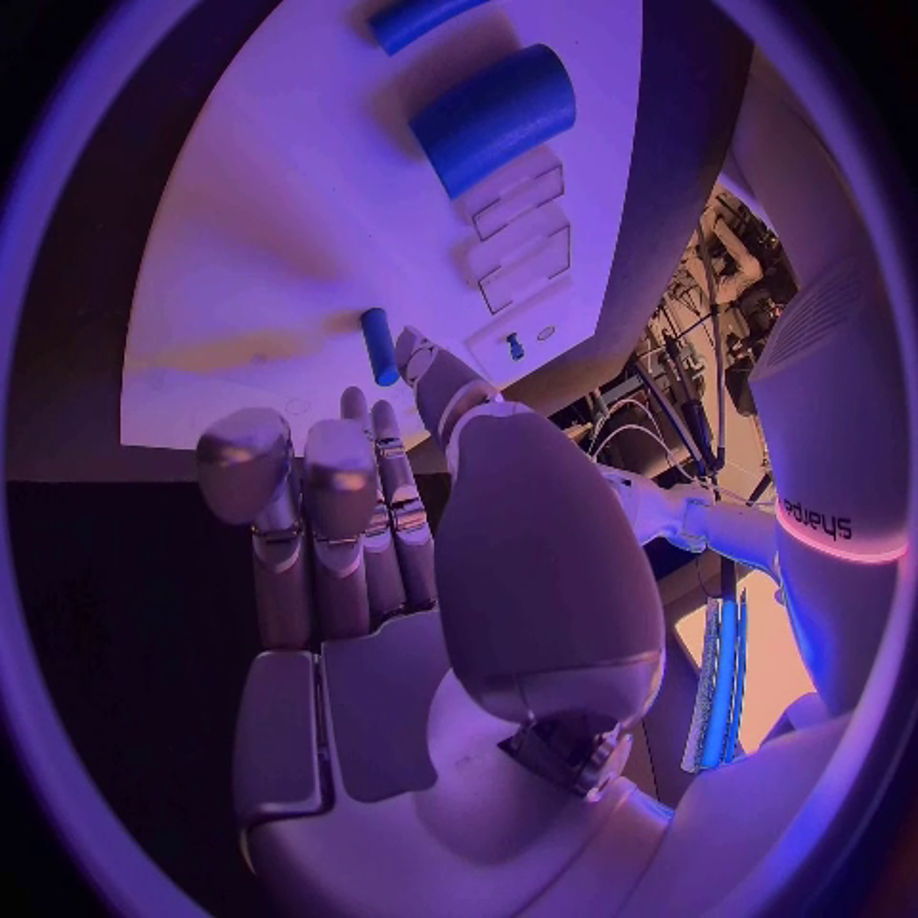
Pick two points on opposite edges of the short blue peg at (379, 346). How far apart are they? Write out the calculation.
True size ~ 4.1 cm
Endpoints: (371, 308), (388, 385)
Apparent size = sqrt((388 - 371)**2 + (385 - 308)**2) = 79 px
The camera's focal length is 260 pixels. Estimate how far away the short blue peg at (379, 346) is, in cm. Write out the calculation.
Distance from the camera = focal length * true size / apparent size = 260 * 4.1 / 79 = 13.5 cm
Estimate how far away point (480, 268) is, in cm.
14.1
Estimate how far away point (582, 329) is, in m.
0.30
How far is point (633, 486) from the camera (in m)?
0.37
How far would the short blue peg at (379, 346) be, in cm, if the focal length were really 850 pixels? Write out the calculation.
Distance from the camera = focal length * true size / apparent size = 850 * 4.1 / 79 = 44.1 cm
